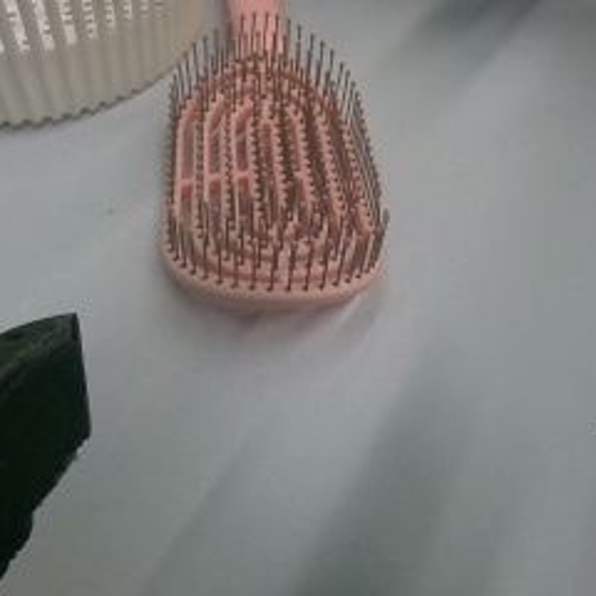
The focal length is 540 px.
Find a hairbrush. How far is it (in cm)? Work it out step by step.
Location: (274, 187)
Endpoints: (166, 148), (372, 159)
Apparent size = sqrt((372 - 166)^2 + (159 - 148)^2) = 206 px
Real size: about 7.6 cm
Distance = focal length * real size / apparent size = 540 * 7.6 / 206 = 19.9 cm
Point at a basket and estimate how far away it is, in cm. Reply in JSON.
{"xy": [8, 58], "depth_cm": 18.0}
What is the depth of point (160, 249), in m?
0.18
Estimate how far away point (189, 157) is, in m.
0.20
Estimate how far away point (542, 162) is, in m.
0.23
